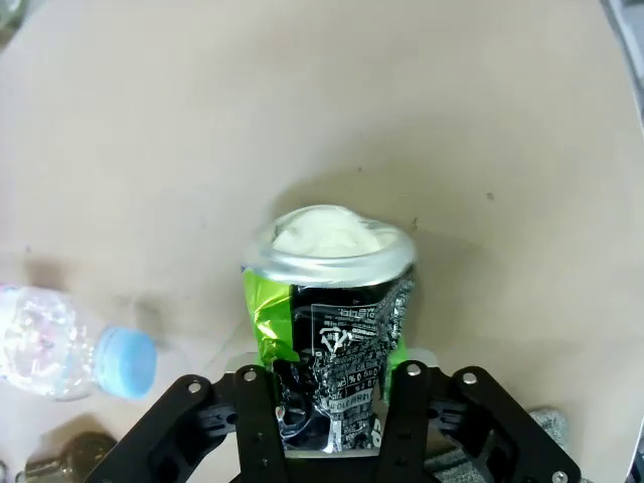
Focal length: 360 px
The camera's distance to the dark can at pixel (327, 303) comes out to eleven centimetres.
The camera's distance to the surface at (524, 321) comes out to sixteen centimetres.
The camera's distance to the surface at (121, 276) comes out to sixteen centimetres.
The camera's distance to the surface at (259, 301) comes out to eleven centimetres.
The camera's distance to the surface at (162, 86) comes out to thirteen centimetres.
